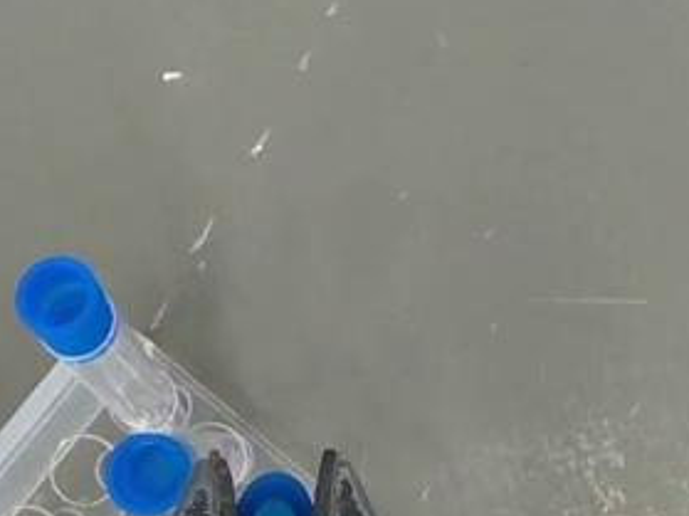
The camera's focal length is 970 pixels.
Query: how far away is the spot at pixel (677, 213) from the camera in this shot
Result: Around 237mm.
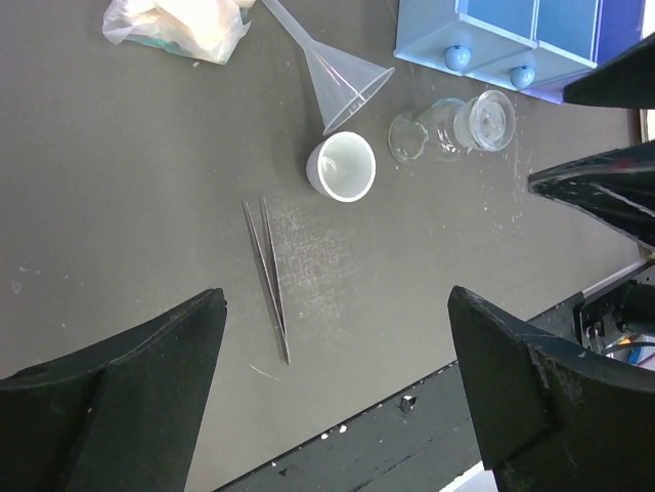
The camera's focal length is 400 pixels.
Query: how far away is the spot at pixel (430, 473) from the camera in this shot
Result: Around 376mm.
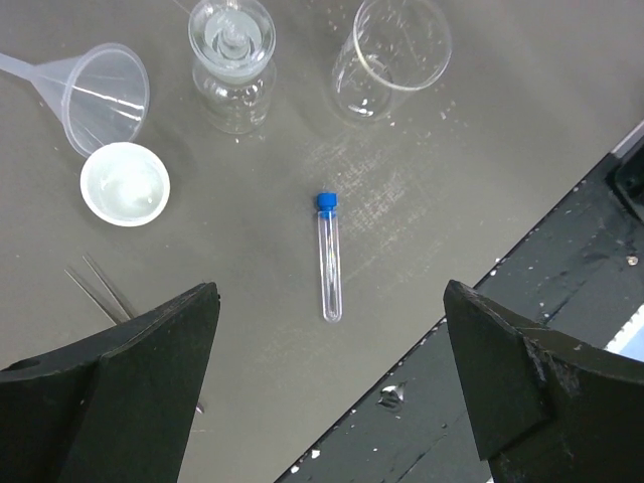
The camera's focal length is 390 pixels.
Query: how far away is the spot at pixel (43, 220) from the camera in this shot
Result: Around 237mm.
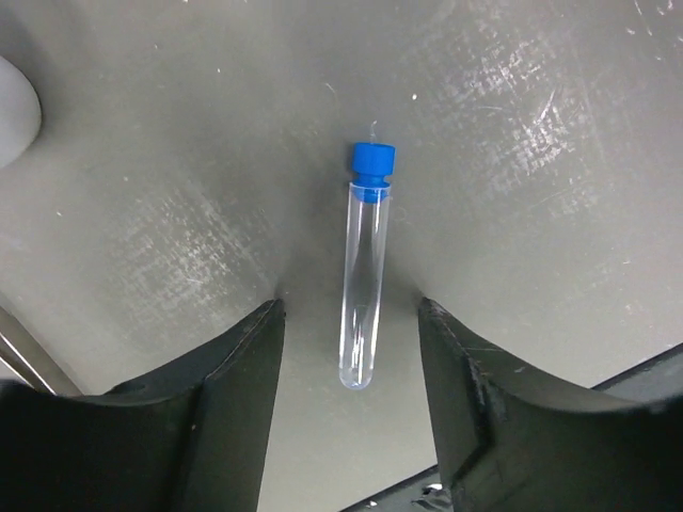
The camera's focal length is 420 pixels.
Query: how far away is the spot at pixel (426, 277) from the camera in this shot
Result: Around 148mm.
